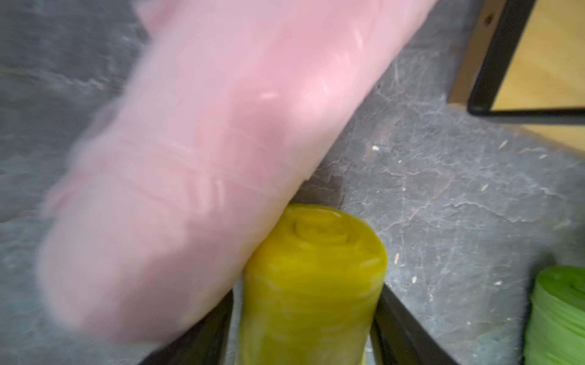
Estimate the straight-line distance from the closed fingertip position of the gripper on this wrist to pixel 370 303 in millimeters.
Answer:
38

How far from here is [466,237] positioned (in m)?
0.129

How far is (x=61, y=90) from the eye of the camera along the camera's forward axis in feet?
0.248

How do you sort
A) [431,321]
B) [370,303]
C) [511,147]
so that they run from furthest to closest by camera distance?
[431,321] > [511,147] > [370,303]

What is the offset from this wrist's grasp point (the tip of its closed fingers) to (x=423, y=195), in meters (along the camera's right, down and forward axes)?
(0.072, -0.041, 0.020)

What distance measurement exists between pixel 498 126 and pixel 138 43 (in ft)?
0.579

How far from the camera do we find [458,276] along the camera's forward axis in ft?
0.445

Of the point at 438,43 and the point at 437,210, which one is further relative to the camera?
the point at 437,210

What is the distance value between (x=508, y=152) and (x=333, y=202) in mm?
109

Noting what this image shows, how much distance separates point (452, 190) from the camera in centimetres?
11.8

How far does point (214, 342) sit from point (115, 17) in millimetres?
112

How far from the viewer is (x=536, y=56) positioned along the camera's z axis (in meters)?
0.098

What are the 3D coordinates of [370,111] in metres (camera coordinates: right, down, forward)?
(0.036, -0.030, 0.098)

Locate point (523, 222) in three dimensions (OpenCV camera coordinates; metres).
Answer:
(0.151, 0.029, 0.135)

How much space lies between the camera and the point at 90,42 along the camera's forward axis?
0.074m

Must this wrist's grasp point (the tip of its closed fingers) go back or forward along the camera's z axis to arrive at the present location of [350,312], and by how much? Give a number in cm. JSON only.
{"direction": "back", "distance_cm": 3.0}

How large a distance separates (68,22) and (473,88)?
0.536 feet

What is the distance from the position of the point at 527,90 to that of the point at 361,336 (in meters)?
0.136

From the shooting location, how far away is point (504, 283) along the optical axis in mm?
146

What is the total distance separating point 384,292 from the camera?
77 mm

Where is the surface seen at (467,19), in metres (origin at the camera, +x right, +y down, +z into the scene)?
(0.081, -0.070, 0.096)

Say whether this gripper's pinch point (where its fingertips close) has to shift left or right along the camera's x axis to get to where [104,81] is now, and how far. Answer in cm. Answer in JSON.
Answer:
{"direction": "left", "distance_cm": 7.2}

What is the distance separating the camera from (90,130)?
80mm

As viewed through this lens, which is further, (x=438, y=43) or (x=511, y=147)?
(x=511, y=147)

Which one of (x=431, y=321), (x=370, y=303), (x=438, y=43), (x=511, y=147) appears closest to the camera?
(x=370, y=303)

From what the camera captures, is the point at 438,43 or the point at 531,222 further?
the point at 531,222
